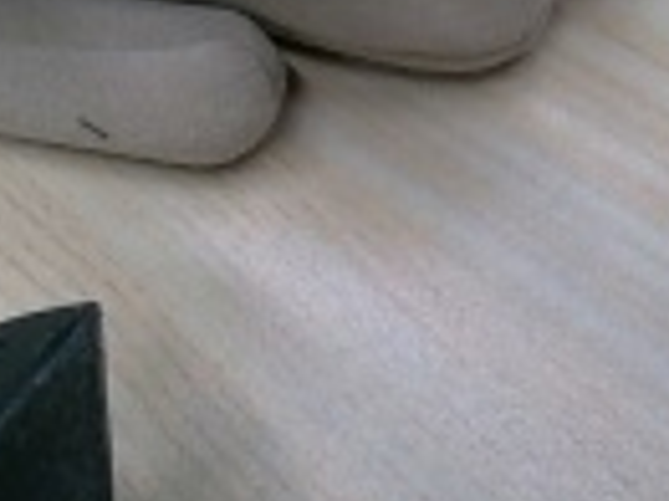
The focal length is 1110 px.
[INFO] Euclidean the point at (431, 140)–the point at (7, 258) (millimetres): 48
[INFO] camera depth of the point at (431, 140) (millimetres): 128
[INFO] depth of the point at (497, 191) (millimetres): 124
